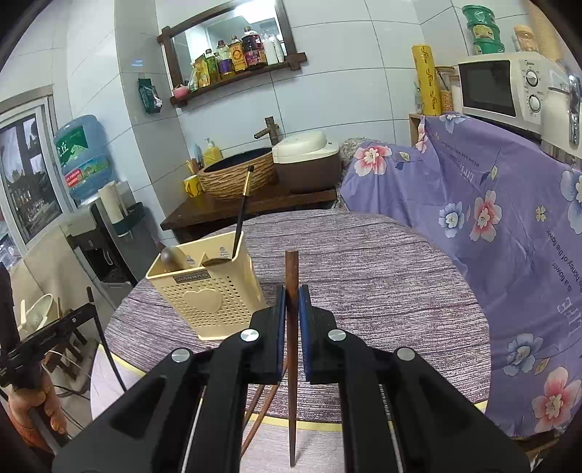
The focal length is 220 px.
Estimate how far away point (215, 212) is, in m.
0.86
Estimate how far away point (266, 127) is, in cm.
110.5
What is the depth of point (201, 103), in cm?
103.8
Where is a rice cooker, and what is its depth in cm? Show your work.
Pixel: (308, 165)
Endpoints: (275, 167), (339, 157)
Span in the image = sqrt((339 - 275)^2 + (167 - 157)^2) = 65 px
Actual span ≈ 22.5 cm
Distance = focal length * actual span / span in the image = 220 * 22.5 / 65 = 76.2 cm
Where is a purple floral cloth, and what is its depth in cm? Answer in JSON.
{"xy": [459, 207], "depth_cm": 64.9}
